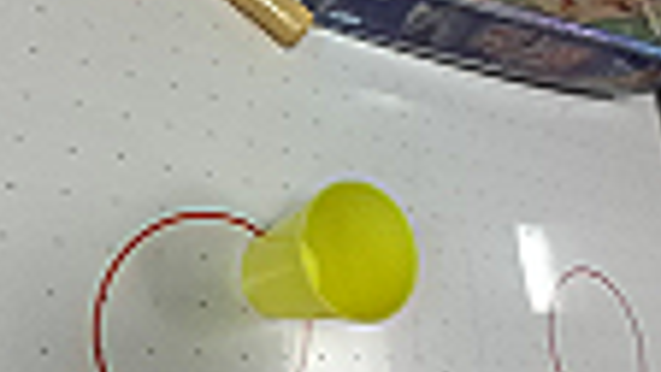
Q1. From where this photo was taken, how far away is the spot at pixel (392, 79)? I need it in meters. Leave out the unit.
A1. 0.415

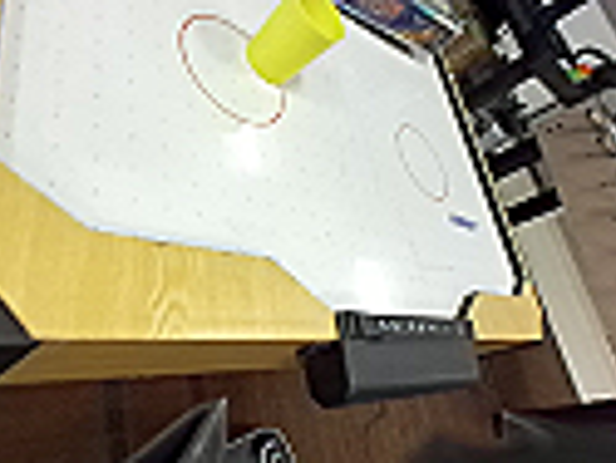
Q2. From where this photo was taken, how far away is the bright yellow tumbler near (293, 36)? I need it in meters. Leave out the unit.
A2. 0.428

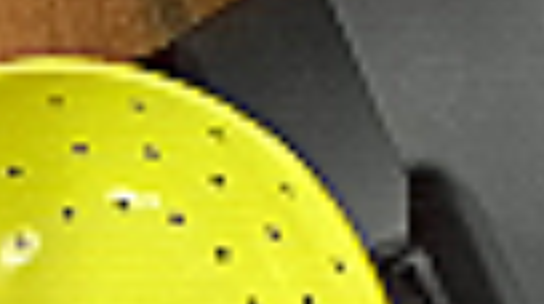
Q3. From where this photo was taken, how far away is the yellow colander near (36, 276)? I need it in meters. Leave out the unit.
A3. 0.153

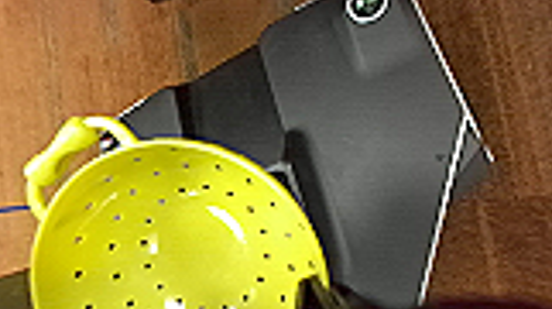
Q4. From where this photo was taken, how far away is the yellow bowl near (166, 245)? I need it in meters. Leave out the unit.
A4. 0.158

